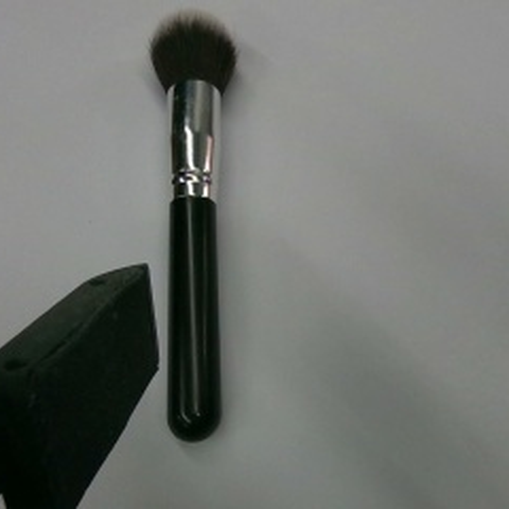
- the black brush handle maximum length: 8 centimetres
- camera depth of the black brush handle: 15 centimetres
